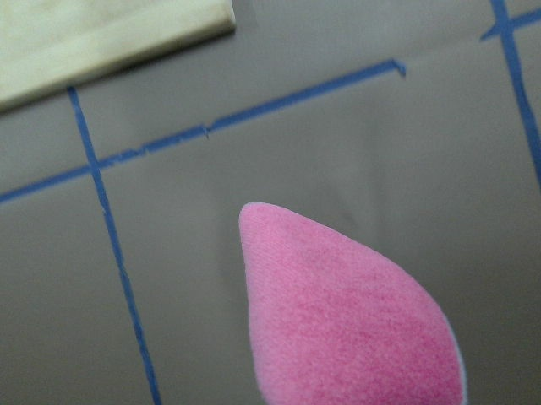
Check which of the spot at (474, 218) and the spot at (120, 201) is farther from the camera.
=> The spot at (120, 201)
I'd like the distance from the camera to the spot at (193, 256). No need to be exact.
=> 43 centimeters
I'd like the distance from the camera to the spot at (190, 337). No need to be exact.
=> 43 centimeters
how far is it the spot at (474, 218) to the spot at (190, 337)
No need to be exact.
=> 31 centimeters
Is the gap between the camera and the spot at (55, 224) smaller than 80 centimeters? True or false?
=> True
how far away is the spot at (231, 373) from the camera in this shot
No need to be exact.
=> 42 centimeters
